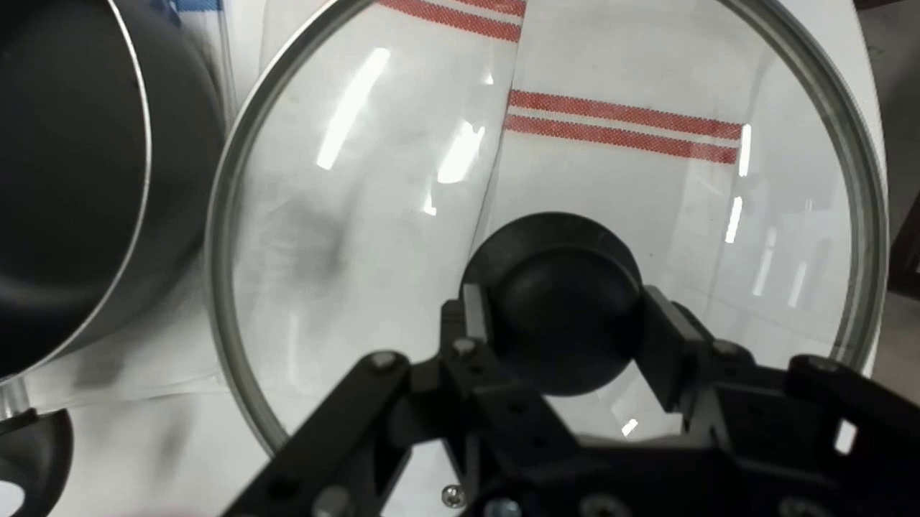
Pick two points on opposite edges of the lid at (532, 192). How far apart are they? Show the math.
Actual span ≈ 23.9 cm
Edges: (207, 239), (870, 144)
Span in the image = sqrt((870 - 207)^2 + (239 - 144)^2) = 670 px
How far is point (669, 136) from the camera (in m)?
0.319
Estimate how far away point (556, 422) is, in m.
0.093
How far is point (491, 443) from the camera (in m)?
0.092
